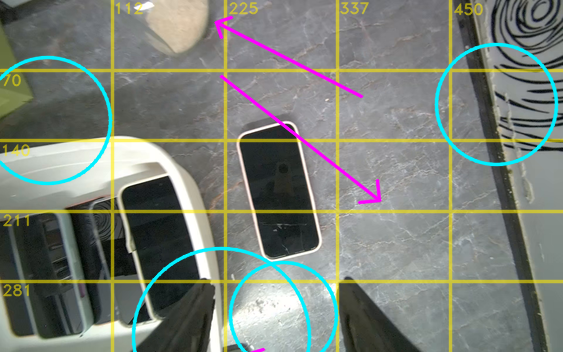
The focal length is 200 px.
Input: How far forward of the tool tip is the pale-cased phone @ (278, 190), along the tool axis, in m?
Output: 0.147
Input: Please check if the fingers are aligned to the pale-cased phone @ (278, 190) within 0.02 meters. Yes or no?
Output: No.
